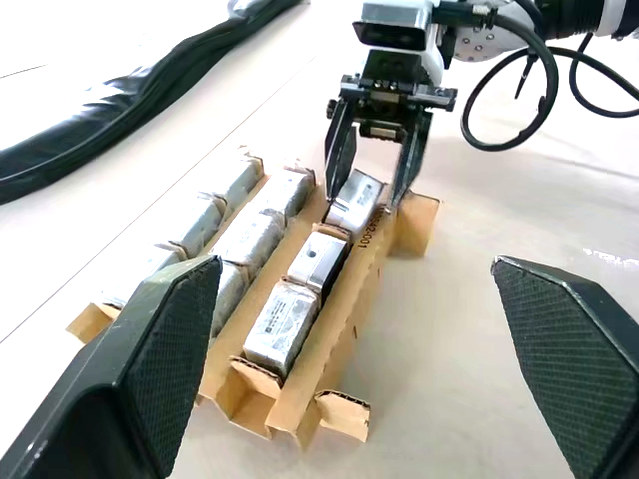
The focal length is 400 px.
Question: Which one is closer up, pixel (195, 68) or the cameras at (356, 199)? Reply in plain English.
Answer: That would be the cameras at (356, 199).

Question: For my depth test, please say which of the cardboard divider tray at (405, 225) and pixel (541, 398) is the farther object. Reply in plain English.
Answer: The cardboard divider tray at (405, 225), I'd say.

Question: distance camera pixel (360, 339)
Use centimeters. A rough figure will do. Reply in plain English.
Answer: The camera is 24 centimetres from pixel (360, 339).

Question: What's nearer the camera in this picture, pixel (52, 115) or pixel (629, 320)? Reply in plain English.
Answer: Pixel (629, 320) is the nearer one.

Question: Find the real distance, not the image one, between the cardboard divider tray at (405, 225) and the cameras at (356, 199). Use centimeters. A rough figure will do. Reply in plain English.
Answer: Roughly 5 centimetres in a straight line.

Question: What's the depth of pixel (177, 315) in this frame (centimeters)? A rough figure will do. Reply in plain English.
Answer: I'd estimate 7 centimetres.

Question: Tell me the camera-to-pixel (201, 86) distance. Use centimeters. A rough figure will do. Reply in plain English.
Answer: Maybe 48 centimetres.

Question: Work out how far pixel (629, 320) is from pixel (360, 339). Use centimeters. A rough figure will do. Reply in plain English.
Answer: The distance is about 18 centimetres.

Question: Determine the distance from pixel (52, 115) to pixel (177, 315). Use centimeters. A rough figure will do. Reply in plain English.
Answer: It's about 41 centimetres.

